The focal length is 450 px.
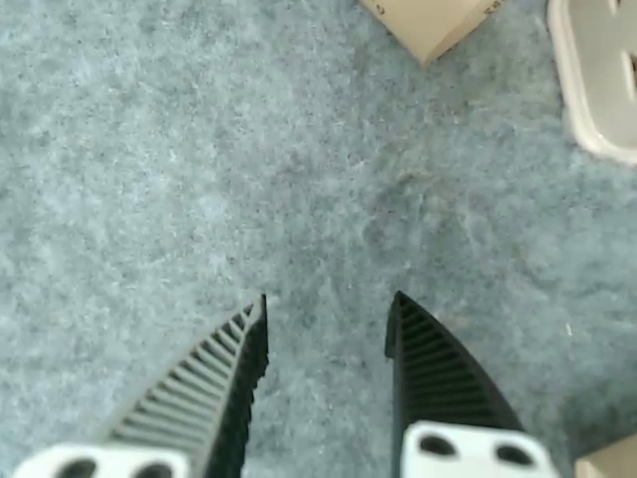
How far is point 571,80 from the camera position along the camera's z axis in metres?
0.15

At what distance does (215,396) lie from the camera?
90 millimetres

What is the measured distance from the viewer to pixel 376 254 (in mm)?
153

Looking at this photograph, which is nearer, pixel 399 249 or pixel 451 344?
pixel 451 344

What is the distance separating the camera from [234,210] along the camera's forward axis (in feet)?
0.51

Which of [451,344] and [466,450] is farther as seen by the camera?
[451,344]

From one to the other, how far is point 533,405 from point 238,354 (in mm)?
105

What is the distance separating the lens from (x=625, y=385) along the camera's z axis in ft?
0.48

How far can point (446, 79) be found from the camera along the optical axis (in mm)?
153

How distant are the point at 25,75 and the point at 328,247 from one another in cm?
12.5

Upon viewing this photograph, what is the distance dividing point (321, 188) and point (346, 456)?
3.59 inches

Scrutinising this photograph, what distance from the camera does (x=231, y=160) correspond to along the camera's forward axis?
0.512 ft

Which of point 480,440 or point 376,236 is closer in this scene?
point 480,440

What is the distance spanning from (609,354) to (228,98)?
154 millimetres

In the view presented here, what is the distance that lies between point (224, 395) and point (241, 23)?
0.12 metres

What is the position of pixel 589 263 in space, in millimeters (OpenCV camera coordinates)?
(90, 7, 149)

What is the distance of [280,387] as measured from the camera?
154 millimetres

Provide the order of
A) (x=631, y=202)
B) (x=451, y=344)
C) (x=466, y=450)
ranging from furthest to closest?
1. (x=631, y=202)
2. (x=451, y=344)
3. (x=466, y=450)

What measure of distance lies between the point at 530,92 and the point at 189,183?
0.395ft

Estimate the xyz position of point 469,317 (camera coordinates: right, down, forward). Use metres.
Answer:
(0.051, 0.025, 0.150)

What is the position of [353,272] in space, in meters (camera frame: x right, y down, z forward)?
(0.013, 0.011, 0.153)

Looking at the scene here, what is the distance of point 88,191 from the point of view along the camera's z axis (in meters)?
0.16

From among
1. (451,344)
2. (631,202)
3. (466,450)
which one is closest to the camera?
(466,450)
